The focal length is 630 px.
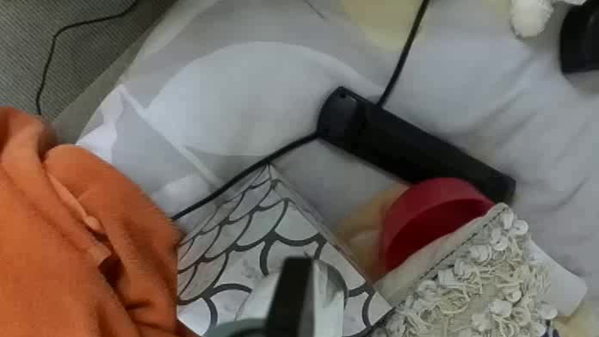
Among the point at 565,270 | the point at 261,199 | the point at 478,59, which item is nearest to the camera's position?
the point at 261,199

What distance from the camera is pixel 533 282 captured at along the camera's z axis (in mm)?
497

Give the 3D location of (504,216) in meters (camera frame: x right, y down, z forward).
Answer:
(0.165, 0.038, 0.492)

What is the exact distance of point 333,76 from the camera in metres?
0.559

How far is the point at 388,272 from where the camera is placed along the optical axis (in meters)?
0.544

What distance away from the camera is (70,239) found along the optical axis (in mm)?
504

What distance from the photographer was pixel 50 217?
510 mm

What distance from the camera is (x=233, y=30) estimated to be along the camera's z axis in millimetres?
545

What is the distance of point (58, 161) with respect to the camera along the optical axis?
55.9 centimetres

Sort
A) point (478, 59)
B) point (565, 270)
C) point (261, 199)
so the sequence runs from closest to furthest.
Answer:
1. point (261, 199)
2. point (478, 59)
3. point (565, 270)

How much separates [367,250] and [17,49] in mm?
868

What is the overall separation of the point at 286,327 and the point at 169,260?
42.9 centimetres

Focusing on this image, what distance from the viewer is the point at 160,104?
540 millimetres

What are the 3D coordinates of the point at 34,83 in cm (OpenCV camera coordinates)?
(-46.9, -14.9, 119.8)

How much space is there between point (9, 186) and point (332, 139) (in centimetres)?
26.2

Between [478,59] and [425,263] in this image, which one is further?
[478,59]

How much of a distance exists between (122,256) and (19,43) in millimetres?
806

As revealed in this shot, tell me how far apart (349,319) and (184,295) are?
0.120 metres

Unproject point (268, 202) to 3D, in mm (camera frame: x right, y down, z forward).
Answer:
(-22, 25, 465)

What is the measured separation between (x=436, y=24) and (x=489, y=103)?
9.0cm

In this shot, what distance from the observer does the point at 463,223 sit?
537 millimetres

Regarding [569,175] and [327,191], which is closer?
[327,191]

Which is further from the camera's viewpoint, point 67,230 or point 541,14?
point 541,14
